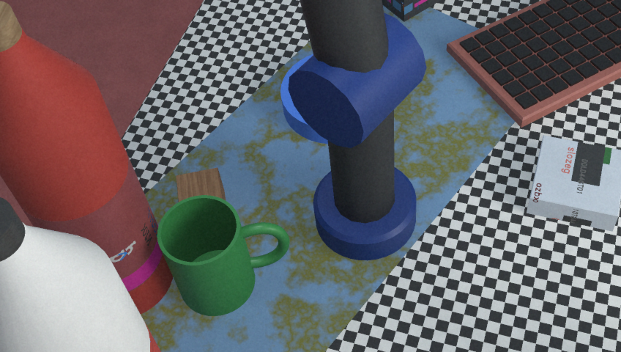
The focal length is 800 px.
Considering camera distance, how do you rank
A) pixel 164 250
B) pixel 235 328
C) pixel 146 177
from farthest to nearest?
pixel 146 177
pixel 235 328
pixel 164 250

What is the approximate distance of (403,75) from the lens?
57.8 cm

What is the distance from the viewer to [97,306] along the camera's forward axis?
0.437 metres

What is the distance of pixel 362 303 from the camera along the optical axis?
0.693m

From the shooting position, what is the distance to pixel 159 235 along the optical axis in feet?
2.133

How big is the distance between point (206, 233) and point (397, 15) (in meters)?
0.359

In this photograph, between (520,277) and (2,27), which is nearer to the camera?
(2,27)

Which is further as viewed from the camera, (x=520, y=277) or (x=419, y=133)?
(x=419, y=133)

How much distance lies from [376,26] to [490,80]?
0.311 metres

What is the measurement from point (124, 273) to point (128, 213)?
6.5cm

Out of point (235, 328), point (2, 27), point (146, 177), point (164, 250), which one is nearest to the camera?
point (2, 27)

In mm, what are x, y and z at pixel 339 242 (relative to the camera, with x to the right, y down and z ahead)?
(25, 58, 702)

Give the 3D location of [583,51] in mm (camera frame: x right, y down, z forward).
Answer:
(282, -128, 827)

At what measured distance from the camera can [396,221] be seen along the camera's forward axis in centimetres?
70.0

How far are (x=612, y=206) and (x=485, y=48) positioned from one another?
23.1cm

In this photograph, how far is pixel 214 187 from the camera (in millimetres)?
738

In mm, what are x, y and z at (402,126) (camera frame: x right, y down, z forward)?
(93, -50, 810)

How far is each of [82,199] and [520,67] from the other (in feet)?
1.550

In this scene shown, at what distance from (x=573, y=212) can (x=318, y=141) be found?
0.834ft

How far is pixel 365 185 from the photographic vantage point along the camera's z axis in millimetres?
658

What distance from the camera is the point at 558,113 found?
0.803 m

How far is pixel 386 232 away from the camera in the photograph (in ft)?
2.276

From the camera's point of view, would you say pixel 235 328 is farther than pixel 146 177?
No
